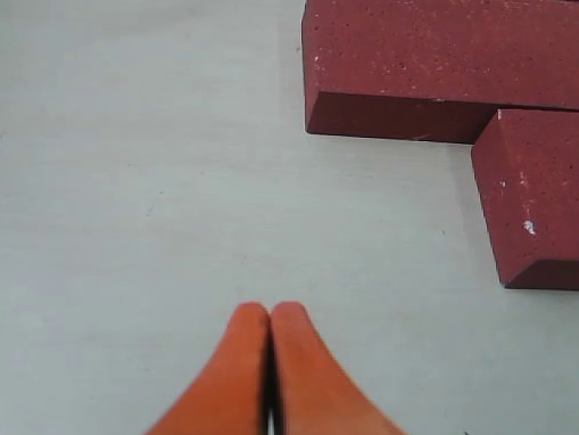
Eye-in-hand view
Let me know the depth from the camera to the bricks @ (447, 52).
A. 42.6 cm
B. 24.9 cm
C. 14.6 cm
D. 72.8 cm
A

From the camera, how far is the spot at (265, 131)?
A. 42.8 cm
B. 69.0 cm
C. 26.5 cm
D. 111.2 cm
A

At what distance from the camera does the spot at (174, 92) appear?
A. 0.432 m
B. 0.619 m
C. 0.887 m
A

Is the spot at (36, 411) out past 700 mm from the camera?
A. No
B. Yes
A

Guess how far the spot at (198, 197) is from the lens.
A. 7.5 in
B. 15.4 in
B

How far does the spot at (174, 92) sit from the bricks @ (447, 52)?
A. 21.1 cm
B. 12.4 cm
A

